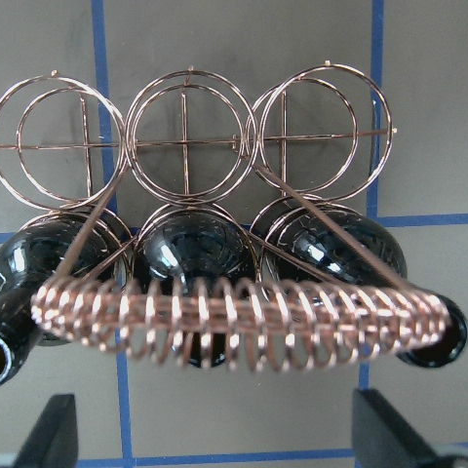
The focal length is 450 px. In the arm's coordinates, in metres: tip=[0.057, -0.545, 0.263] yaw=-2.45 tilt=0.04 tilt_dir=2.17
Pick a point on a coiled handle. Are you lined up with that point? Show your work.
Coiled handle: pixel (304, 326)
Spot straight below the gripper: (192, 259)
Error right in the picture ~ 0.015 m
Error up in the picture ~ 0.049 m (measured parallel to the ground, though from here the point appears below the landing spot)
Picture right, in the arm's axes = (cos(yaw), sin(yaw)) = (cos(-2.45), sin(-2.45)) = (-0.770, -0.638)
Picture up, in the arm's axes = (-sin(yaw), cos(yaw)) = (0.638, -0.770)
Move = error right * picture right + error up * picture up = 0.015 * (-0.770, -0.638) + 0.049 * (0.638, -0.770) = (0.020, -0.047) m
New position = tip + move = (0.057, -0.545) + (0.020, -0.047) = (0.077, -0.592) m
Distance to move = sqrt(0.020**2 + (-0.047)**2) = 0.051 m
Lined up (within 0.02 m)? 0.051 >= 0.02, so no
